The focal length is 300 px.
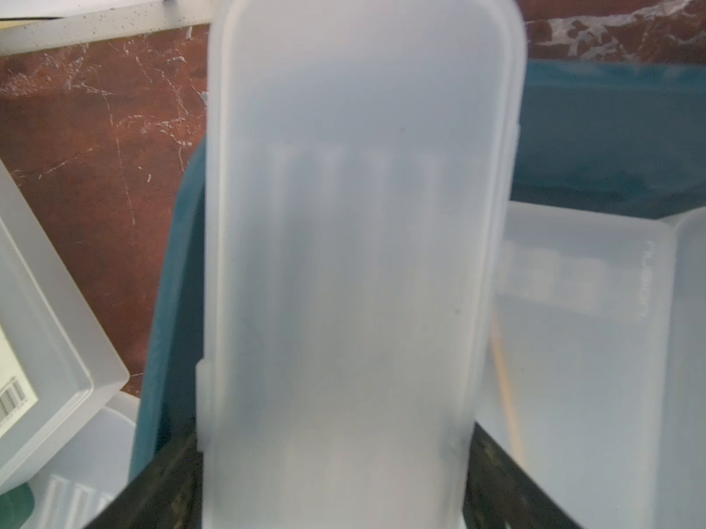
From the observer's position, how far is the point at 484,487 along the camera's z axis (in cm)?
8.0

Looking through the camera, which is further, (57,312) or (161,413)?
(57,312)

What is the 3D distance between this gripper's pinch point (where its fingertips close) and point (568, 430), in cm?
9.6

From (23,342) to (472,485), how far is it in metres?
0.180

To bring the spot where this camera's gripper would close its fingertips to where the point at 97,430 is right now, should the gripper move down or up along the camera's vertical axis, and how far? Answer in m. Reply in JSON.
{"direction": "down", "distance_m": 0.026}

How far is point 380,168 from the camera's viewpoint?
71 mm

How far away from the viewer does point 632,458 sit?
0.124 m

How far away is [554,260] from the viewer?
12.9cm

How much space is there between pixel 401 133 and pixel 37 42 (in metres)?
0.276

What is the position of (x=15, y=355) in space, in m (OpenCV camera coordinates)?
(-0.146, 0.037, 0.117)

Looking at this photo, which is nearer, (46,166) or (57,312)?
(57,312)

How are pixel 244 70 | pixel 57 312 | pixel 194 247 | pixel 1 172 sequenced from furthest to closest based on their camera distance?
1. pixel 1 172
2. pixel 57 312
3. pixel 194 247
4. pixel 244 70

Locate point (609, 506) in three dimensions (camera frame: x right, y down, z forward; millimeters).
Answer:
(96, 86, 123)

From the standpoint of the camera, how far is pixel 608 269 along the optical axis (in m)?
0.128

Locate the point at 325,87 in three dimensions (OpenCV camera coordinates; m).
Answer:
(-0.007, -0.039, 0.069)

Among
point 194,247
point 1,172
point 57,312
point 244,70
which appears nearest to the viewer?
point 244,70

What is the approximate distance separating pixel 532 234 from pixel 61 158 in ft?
0.844

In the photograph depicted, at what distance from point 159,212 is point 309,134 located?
13.6 centimetres

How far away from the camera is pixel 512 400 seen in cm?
12.6

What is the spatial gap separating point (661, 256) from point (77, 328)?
0.800 ft

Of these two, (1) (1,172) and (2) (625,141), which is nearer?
(2) (625,141)

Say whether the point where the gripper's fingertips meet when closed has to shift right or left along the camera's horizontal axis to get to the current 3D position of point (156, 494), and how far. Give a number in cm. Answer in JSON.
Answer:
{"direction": "left", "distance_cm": 3.7}

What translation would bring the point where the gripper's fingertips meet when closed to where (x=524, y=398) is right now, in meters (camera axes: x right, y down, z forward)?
(0.076, 0.000, 0.031)

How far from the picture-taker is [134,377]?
0.507 ft

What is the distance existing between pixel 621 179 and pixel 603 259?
3.0 centimetres

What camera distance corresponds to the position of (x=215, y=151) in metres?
0.072

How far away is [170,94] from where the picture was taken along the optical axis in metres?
0.167
